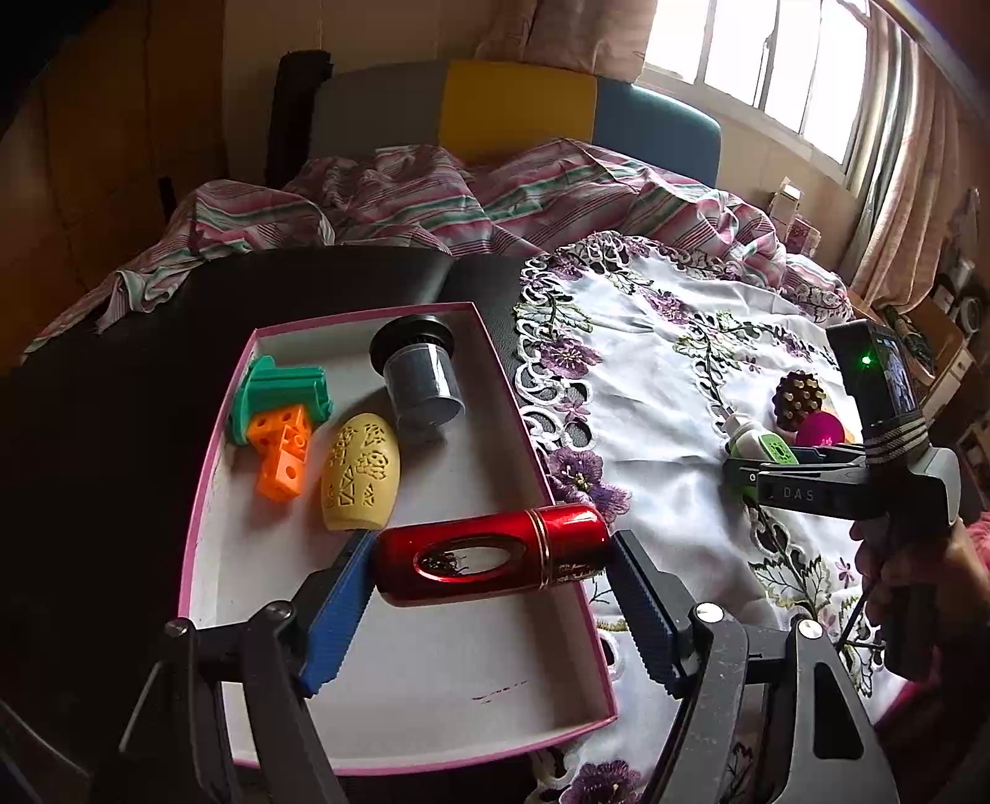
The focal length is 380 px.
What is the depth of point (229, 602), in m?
0.153
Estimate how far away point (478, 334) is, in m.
0.284
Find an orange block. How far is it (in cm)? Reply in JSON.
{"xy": [279, 478], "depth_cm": 18.3}
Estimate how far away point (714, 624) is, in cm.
6.1
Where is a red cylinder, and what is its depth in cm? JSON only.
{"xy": [500, 554], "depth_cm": 10.0}
